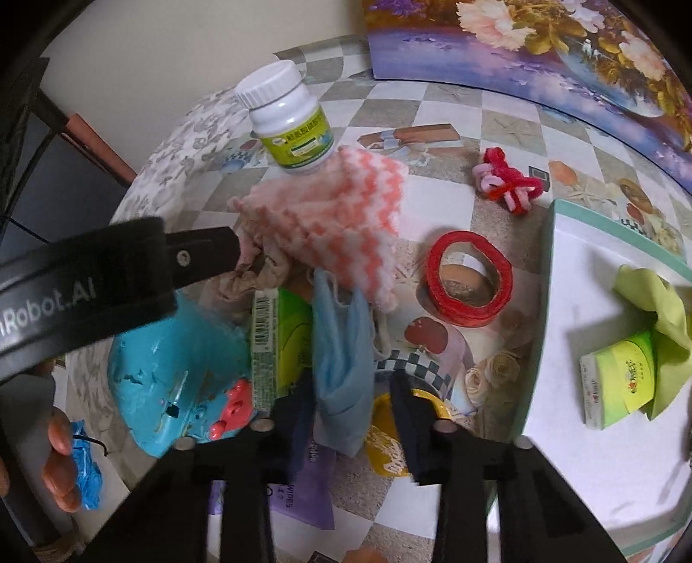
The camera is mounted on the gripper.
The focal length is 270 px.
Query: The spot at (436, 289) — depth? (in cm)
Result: approximately 15 cm
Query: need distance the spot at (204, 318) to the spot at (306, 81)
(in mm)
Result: approximately 395 mm
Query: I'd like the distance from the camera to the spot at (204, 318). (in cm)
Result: approximately 11 cm
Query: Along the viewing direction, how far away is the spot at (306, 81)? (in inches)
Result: approximately 12 in
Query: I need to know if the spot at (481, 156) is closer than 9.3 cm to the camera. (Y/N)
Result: N
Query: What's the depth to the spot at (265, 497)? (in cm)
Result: approximately 5 cm
